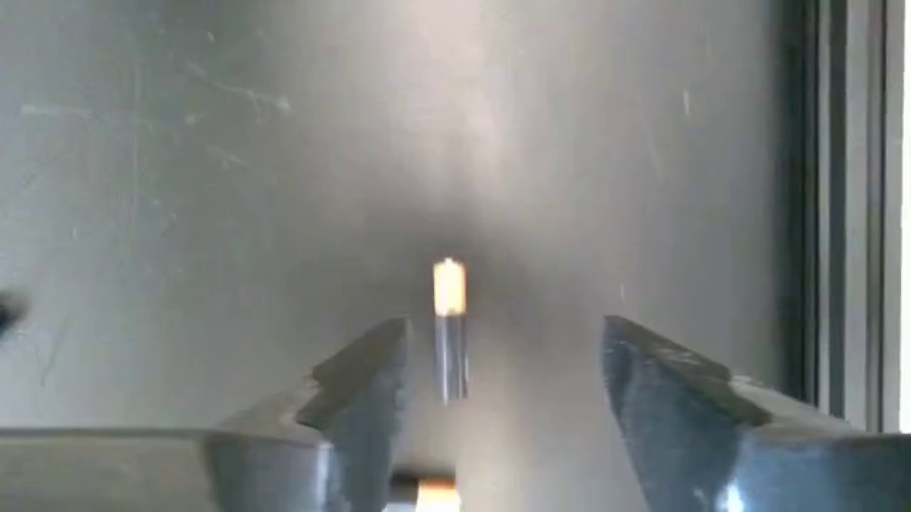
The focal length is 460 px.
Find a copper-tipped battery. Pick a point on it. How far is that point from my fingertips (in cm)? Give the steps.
Where the fingertips would meet: at (505, 336), depth ≈ 10.9 cm
Copper-tipped battery: at (450, 307), depth ≈ 15.6 cm
Forward = object depth − fingertip depth = 15.6 − 10.9 = 4.7 cm
Right of the fingertips ≈ -1.4 cm
Down from the fingertips ≈ -0.2 cm
Distance = √(forward² + right² + down²) = √(4.7² + (-1.4)² + (-0.2)²) = 4.9 cm
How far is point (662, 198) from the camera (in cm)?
16.7
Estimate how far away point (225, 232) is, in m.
0.153
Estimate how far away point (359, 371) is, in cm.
7.6
